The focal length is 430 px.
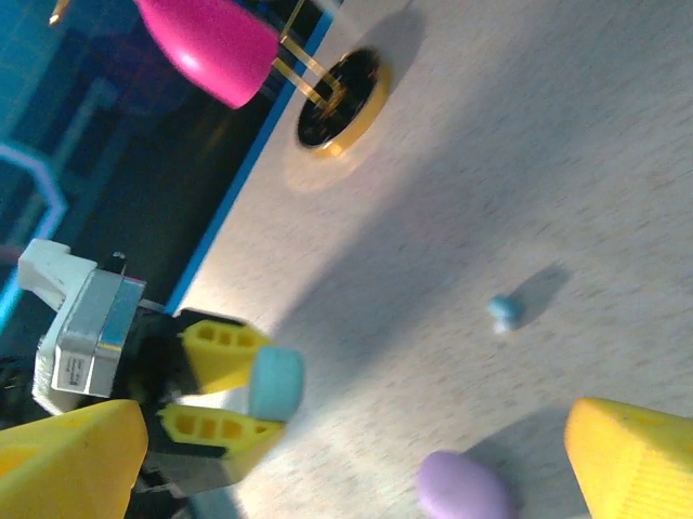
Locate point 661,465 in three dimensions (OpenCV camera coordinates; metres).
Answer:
(0.049, 0.032, 0.066)

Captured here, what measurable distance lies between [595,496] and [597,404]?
19mm

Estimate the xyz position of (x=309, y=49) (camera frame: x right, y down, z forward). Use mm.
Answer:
(-68, -375, 734)

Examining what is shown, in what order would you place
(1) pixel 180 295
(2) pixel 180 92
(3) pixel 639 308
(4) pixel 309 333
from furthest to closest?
(1) pixel 180 295
(2) pixel 180 92
(4) pixel 309 333
(3) pixel 639 308

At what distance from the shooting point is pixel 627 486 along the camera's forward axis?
2.93 inches

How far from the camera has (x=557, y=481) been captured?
23.7cm

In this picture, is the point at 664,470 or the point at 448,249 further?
the point at 448,249

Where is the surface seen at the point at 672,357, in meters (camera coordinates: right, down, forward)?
(0.173, 0.050, 0.223)

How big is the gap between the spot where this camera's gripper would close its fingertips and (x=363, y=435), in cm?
26.9

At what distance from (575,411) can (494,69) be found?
15.23 inches

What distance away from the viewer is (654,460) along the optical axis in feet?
0.222

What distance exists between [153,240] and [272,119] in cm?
29.2

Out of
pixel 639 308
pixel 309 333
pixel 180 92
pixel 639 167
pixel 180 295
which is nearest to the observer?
pixel 639 308

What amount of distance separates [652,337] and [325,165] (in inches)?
15.96

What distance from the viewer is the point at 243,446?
0.213 m

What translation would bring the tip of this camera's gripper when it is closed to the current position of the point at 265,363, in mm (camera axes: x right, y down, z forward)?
(-46, 20, 137)

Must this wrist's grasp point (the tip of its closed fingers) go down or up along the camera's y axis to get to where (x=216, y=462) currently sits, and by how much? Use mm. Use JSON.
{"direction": "down", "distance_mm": 64}

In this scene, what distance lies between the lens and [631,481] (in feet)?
0.240

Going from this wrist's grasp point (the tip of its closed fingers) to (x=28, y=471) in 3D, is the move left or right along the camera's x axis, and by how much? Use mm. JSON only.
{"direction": "left", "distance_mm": 49}

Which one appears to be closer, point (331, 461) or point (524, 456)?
point (524, 456)

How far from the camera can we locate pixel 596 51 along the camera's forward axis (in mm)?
329

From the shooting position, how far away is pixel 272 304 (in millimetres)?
505

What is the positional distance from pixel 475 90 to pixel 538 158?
11.8 centimetres

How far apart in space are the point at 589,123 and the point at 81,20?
2.138 feet

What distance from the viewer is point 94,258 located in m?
0.668

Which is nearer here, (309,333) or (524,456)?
(524,456)

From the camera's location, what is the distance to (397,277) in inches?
15.06
